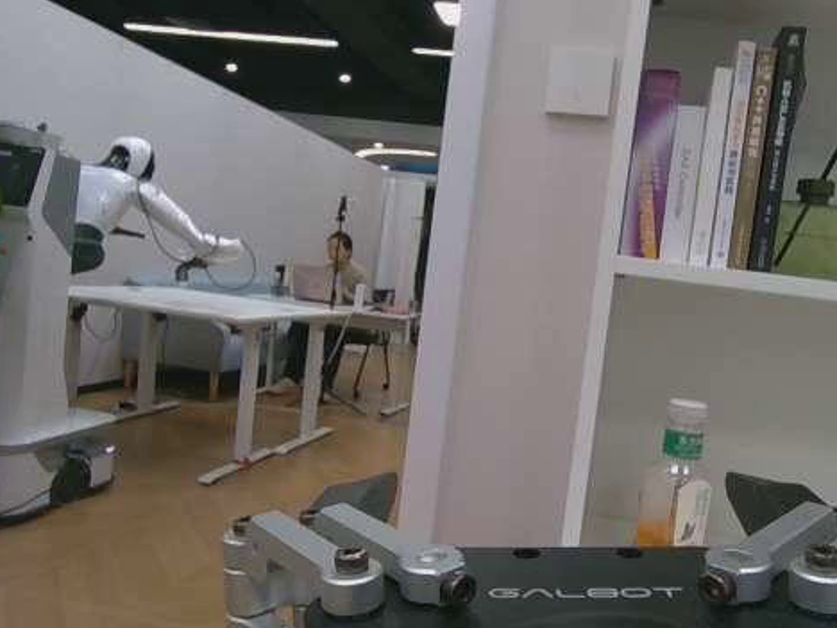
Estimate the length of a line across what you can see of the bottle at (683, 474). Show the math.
True size ≈ 5.7 cm
Edge pixels: (648, 471), (704, 476)
Size in pixels = √((704 - 648)² + (476 - 471)²) = 56 px
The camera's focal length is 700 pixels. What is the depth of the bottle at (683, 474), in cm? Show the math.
Distance = focal length · true size / size in pixels = 700 · 5.7 / 56 = 71.2 cm
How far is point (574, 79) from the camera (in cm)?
94.5
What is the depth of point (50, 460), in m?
2.49
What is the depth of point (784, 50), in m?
0.72
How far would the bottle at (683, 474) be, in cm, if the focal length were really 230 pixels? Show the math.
Distance = focal length · true size / size in pixels = 230 · 5.7 / 56 = 23.4 cm
